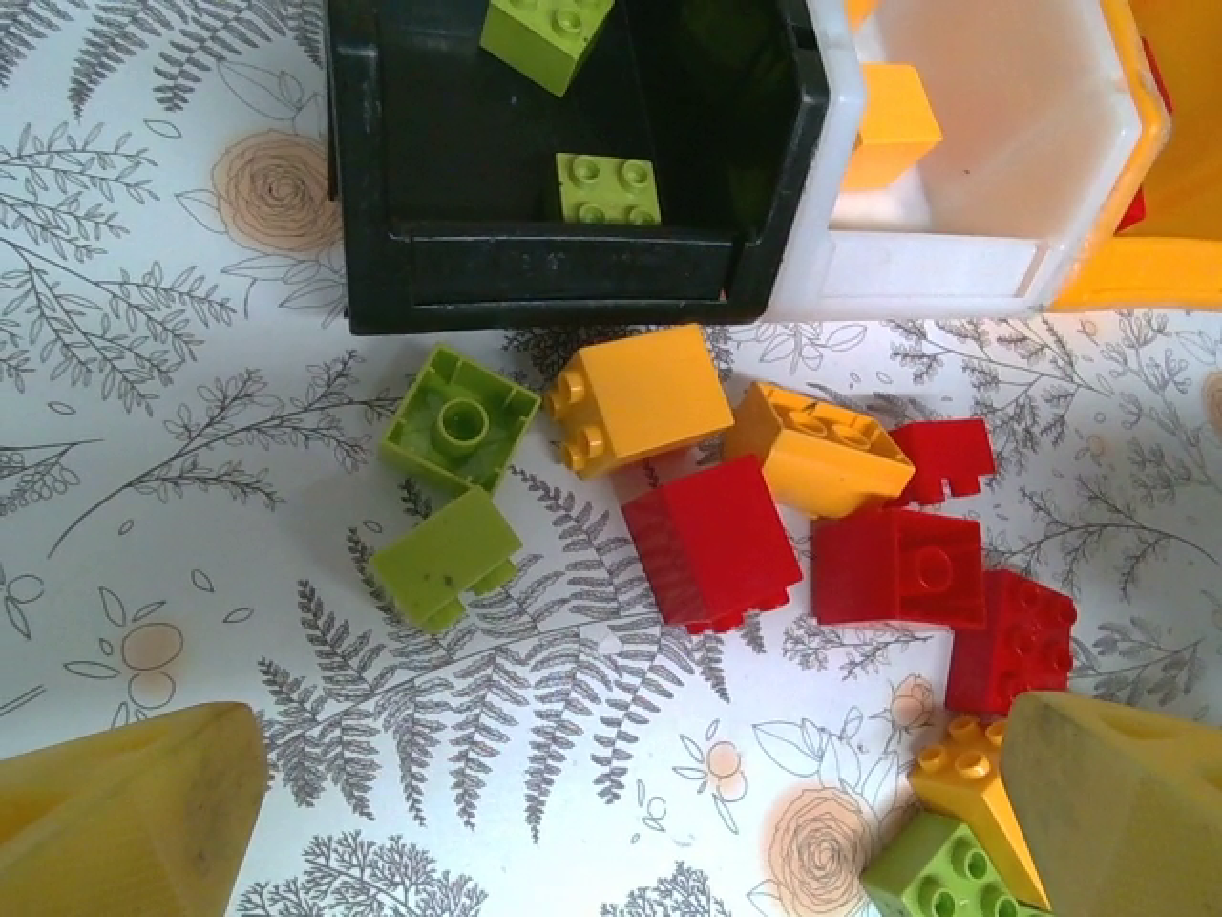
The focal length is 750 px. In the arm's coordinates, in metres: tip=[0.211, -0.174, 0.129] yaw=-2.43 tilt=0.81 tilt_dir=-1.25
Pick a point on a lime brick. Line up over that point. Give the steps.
Lime brick: at (604, 190)
Going straight down, the gripper lands at: (467, 703)
Error right in the picture ≈ 0.030 m
Error up in the picture ≈ 0.148 m
Picture right, in the arm's axes = (cos(yaw), sin(yaw)) = (cos(-2.43), sin(-2.43)) = (-0.757, -0.653)
Picture up, in the arm's axes = (-sin(yaw), cos(yaw)) = (0.653, -0.757)
Move = error right × picture right + error up × picture up = 0.030 × (-0.757, -0.653) + 0.148 × (0.653, -0.757) = (0.074, -0.132) m
Target = tip + move = (0.211, -0.174) + (0.074, -0.132) = (0.285, -0.306) m
Length of the move = √(0.074² + (-0.132)²) = 0.151 m
Lined up before the move (within 0.02 m)? 0.151 ≥ 0.02, so no
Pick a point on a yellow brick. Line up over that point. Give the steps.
Yellow brick: at (642, 396)
Going straight down, the gripper lands at: (467, 703)
Error right in the picture ≈ 0.038 m
Error up in the picture ≈ 0.079 m
Picture right, in the arm's axes = (cos(yaw), sin(yaw)) = (cos(-2.43), sin(-2.43)) = (-0.757, -0.653)
Picture up, in the arm's axes = (-sin(yaw), cos(yaw)) = (0.653, -0.757)
Move = error right × picture right + error up × picture up = 0.038 × (-0.757, -0.653) + 0.079 × (0.653, -0.757) = (0.023, -0.085) m
Target = tip + move = (0.211, -0.174) + (0.023, -0.085) = (0.234, -0.259) m
Length of the move = √(0.023² + (-0.085)²) = 0.088 m
Lined up before the move (within 0.02 m)? 0.088 ≥ 0.02, so no
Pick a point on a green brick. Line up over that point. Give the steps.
Green brick: at (545, 39)
Going straight down, the gripper lands at: (467, 703)
Error right in the picture ≈ 0.010 m
Error up in the picture ≈ 0.199 m
Picture right, in the arm's axes = (cos(yaw), sin(yaw)) = (cos(-2.43), sin(-2.43)) = (-0.757, -0.653)
Picture up, in the arm's axes = (-sin(yaw), cos(yaw)) = (0.653, -0.757)
Move = error right × picture right + error up × picture up = 0.010 × (-0.757, -0.653) + 0.199 × (0.653, -0.757) = (0.122, -0.157) m
Target = tip + move = (0.211, -0.174) + (0.122, -0.157) = (0.333, -0.331) m
Length of the move = √(0.122² + (-0.157)²) = 0.199 m
Lined up before the move (within 0.02 m)? 0.199 ≥ 0.02, so no
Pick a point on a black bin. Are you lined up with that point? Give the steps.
Black bin: at (701, 86)
Going straight down, the gripper lands at: (467, 703)
Error right in the picture ≈ 0.055 m
Error up in the picture ≈ 0.181 m
Picture right, in the arm's axes = (cos(yaw), sin(yaw)) = (cos(-2.43), sin(-2.43)) = (-0.757, -0.653)
Picture up, in the arm's axes = (-sin(yaw), cos(yaw)) = (0.653, -0.757)
Move = error right × picture right + error up × picture up = 0.055 × (-0.757, -0.653) + 0.181 × (0.653, -0.757) = (0.077, -0.173) m
Target = tip + move = (0.211, -0.174) + (0.077, -0.173) = (0.288, -0.347) m
Length of the move = √(0.077² + (-0.173)²) = 0.189 m
Lined up (within 0.02 m)? 0.189 ≥ 0.02, so no
